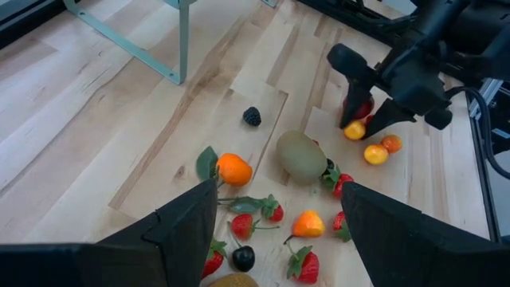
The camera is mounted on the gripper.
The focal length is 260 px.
Reading the photo right to left like a line of Arabic text, do you come to the red apple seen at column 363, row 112 after or before the photo's centre?
(A) after
(B) before
Answer:
B
Would the left-right distance between the kiwi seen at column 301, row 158 and the leaf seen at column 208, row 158 start shrinking if the kiwi rolled toward the right of the picture?
(A) no
(B) yes
Answer:
A
Which side of the leaf needs a block so the kiwi can't slide sideways into it, right or left, from the camera's view?
(A) left
(B) right
Answer:
B
In the camera image, with column numbers increasing leftward, does the red apple have a larger or smaller column number than the gripper?
(A) larger
(B) smaller
Answer:
B
Ranking the objects by how close they appear to the image's bottom edge, closest first, does the red apple rank above the leaf?
(A) no
(B) yes
Answer:
A
